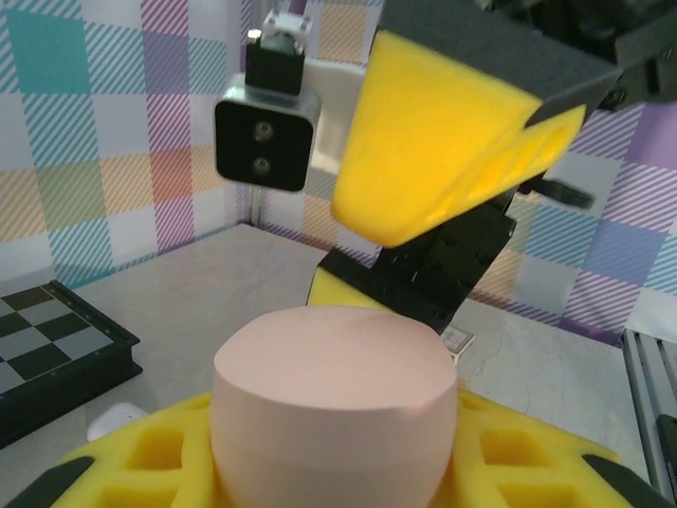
The distance from the surface at column 643, row 352 to the surface at column 575, row 321 is 108 millimeters.
The camera depth at the surface at column 333, row 89 is 168 millimeters.
Between the surface at column 533, row 62 and the surface at column 442, row 325, the object deeper in the scene is the surface at column 442, row 325.
Between the surface at column 316, row 84 and the surface at column 575, row 321, the one that comes first in depth is the surface at column 316, row 84.
The camera is separated from the surface at column 643, row 352 by 599 millimeters.
